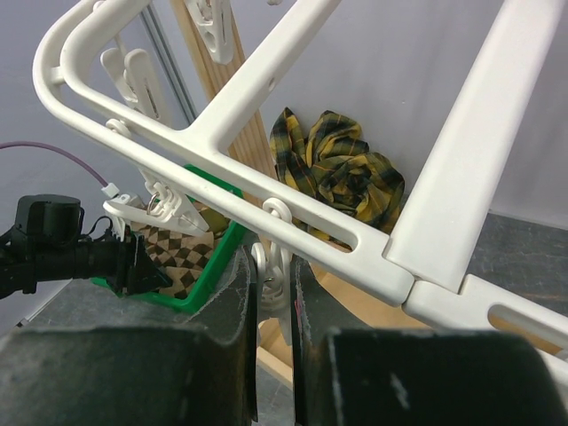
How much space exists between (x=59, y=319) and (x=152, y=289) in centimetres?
28.2

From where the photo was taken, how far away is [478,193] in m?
0.114

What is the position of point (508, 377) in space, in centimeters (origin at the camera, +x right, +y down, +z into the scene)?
(2.1, 1.5, 3.2)

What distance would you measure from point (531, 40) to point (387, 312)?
479 millimetres

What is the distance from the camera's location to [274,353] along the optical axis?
54.3cm

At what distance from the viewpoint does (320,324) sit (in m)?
0.077

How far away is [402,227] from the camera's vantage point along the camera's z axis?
0.364ft

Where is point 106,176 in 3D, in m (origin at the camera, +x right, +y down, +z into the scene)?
(-0.438, -0.094, 0.858)

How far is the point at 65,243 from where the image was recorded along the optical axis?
1.521ft

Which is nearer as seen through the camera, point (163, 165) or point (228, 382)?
point (228, 382)

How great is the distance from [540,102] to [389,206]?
10.95 inches

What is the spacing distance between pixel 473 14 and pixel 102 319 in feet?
2.701

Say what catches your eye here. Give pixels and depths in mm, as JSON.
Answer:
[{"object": "frame bar", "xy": [267, 190], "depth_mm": 119}]

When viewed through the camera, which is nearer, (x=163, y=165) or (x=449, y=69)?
(x=163, y=165)

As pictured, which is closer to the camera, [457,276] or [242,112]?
[457,276]

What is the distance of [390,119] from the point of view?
682 mm

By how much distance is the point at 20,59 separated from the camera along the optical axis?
25.97 inches

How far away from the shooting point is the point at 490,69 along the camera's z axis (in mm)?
136
